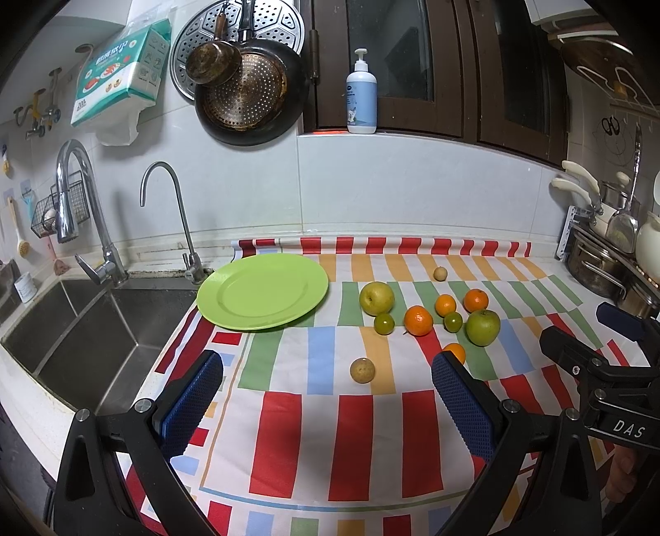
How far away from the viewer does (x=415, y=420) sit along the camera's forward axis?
8.69 inches

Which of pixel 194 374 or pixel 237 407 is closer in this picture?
pixel 194 374

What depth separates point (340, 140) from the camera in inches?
17.29

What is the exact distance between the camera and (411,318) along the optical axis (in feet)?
1.034

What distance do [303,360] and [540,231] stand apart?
0.693 meters

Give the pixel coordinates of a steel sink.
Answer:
(83, 330)

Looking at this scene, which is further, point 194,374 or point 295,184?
point 295,184

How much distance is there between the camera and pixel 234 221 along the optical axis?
0.532 m

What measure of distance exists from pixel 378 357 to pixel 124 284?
0.618 meters

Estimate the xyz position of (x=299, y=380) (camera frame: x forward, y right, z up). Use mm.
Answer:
(272, -32, -114)

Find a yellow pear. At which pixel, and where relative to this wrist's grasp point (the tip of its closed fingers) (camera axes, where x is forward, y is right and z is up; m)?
[376, 298], offset (0.213, 0.068, 0.010)

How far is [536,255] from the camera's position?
20.55 inches

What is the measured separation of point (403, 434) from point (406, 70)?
66.1cm

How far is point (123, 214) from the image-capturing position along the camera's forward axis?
0.511 metres

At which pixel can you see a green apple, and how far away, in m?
[483,327], 0.281 m

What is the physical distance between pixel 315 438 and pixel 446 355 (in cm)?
17.7

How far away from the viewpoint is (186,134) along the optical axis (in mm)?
420

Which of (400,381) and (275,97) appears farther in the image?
(275,97)

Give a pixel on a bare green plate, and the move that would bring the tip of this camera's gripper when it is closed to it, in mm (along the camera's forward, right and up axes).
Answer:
(264, 291), offset (290, -107, 16)

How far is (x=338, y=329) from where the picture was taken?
1.127 ft

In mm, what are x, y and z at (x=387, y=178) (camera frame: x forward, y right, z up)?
(477, 121, 206)
